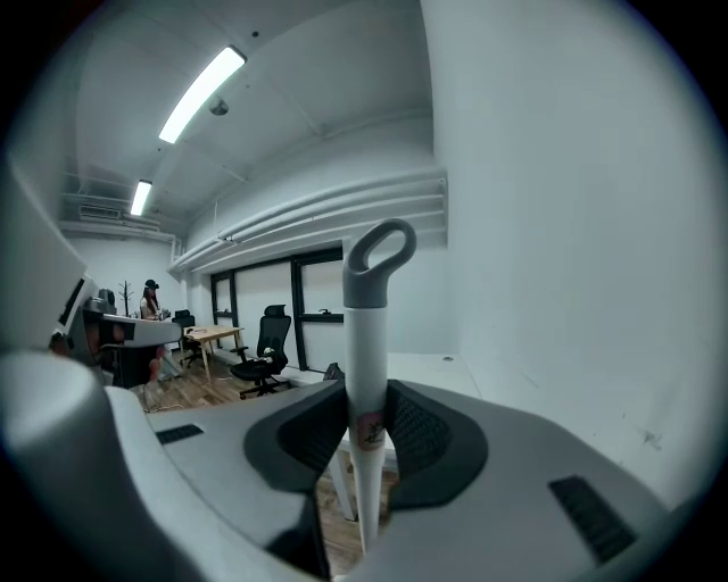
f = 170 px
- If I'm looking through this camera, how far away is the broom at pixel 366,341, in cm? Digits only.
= 8.7
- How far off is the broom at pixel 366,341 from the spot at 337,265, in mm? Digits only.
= 2147
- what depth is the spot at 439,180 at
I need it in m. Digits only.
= 1.112
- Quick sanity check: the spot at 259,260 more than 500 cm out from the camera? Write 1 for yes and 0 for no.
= 0
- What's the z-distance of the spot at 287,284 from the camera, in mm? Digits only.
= 2435
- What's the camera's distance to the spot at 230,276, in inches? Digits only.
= 113.8
